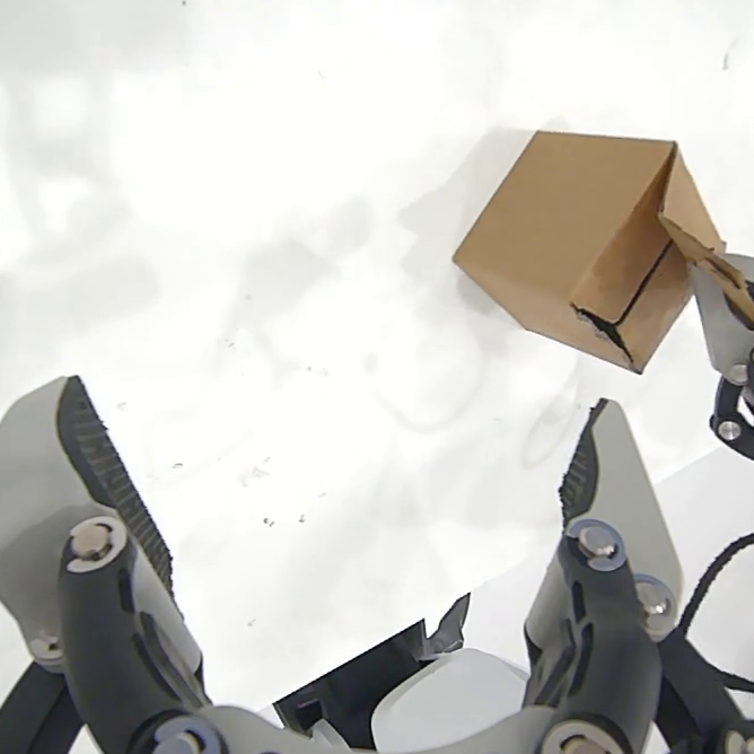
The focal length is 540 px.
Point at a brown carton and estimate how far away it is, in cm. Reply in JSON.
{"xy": [570, 250], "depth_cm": 23.6}
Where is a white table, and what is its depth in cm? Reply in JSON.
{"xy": [128, 79], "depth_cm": 18.3}
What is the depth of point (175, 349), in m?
0.233
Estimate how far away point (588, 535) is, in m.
0.086
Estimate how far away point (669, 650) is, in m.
0.082
